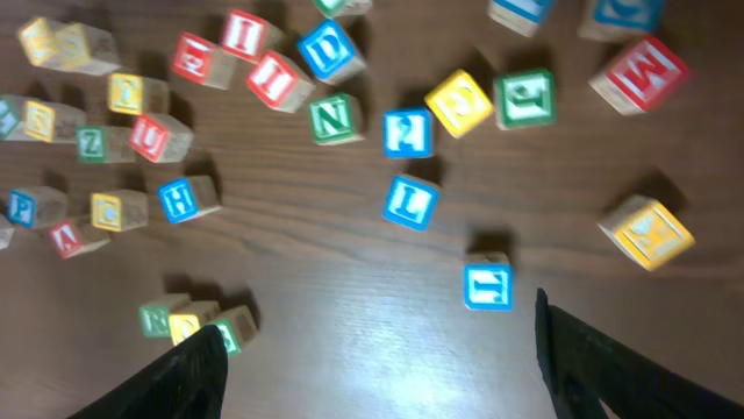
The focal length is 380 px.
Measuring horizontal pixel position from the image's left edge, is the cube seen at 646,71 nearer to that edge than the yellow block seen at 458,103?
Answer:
no
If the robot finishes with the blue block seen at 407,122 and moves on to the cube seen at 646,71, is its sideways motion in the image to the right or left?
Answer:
right
